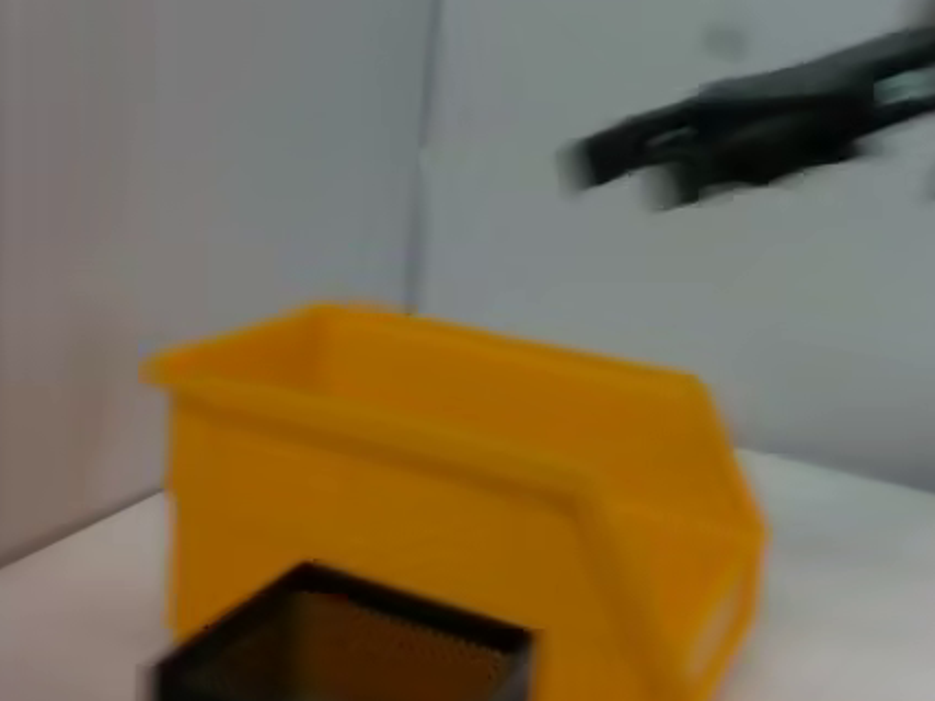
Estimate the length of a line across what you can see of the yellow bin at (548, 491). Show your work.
Real span ≈ 23.5 cm
Edges: (172, 461), (756, 585)
Apparent span = √((756 − 172)² + (585 − 461)²) = 597 px
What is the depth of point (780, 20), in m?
0.834
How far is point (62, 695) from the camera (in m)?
0.496
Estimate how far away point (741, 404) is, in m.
0.877
